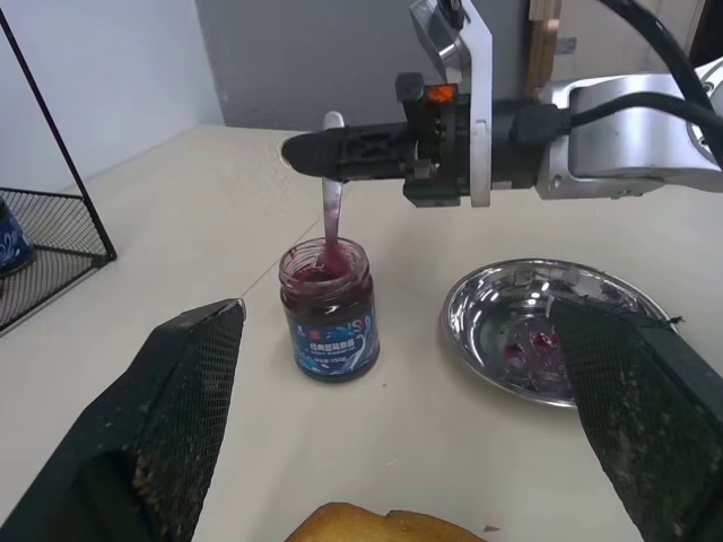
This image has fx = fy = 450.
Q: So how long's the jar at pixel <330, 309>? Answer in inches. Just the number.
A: 3.6
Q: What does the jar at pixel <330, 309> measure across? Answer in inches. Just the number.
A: 2.0
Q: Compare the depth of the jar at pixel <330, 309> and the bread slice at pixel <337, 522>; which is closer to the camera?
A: bread slice
